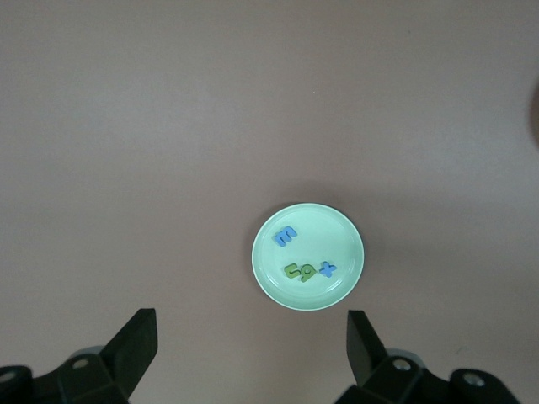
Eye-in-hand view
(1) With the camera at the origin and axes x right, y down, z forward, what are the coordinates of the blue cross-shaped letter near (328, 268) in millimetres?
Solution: (104, 117, 601)
